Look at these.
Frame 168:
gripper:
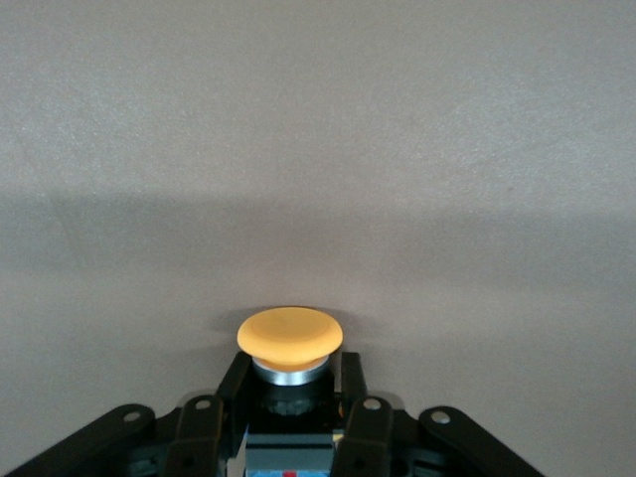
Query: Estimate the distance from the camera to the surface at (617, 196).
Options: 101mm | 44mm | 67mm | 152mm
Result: 152mm
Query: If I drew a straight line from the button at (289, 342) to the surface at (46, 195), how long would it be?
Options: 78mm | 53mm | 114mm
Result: 114mm
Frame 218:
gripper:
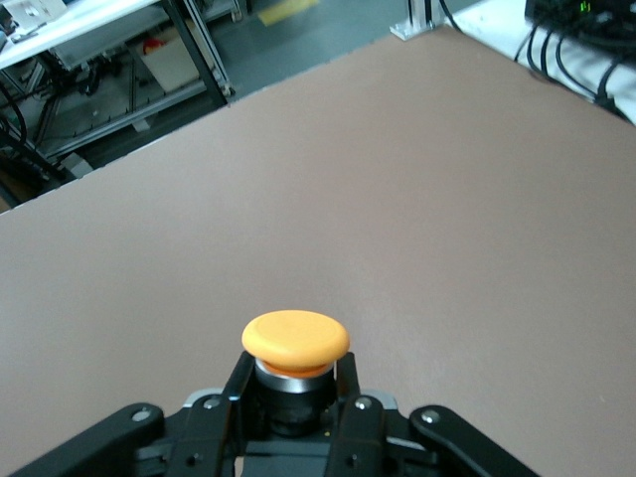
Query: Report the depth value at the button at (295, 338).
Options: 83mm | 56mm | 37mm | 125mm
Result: 125mm
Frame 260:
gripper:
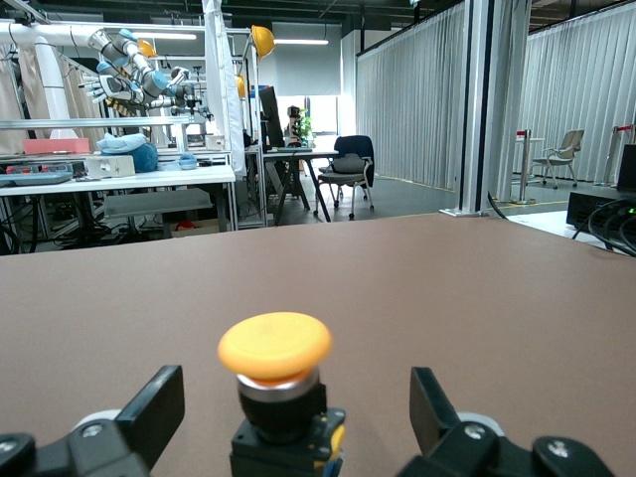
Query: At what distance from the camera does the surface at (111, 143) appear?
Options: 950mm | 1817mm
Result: 1817mm
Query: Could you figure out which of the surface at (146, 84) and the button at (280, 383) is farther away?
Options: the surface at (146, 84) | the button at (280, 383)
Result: the surface at (146, 84)
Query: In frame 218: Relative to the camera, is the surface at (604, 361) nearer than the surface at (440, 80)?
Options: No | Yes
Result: Yes
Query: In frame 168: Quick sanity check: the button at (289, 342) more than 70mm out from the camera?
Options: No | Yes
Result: Yes
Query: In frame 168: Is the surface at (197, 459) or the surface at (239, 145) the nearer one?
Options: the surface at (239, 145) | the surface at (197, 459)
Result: the surface at (197, 459)
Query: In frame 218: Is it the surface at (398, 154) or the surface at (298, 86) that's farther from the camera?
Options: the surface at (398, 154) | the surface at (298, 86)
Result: the surface at (298, 86)
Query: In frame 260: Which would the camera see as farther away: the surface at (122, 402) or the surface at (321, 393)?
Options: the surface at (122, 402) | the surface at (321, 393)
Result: the surface at (122, 402)
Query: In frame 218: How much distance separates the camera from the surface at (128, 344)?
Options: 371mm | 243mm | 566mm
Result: 371mm
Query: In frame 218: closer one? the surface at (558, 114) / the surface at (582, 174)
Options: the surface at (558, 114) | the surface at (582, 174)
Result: the surface at (582, 174)
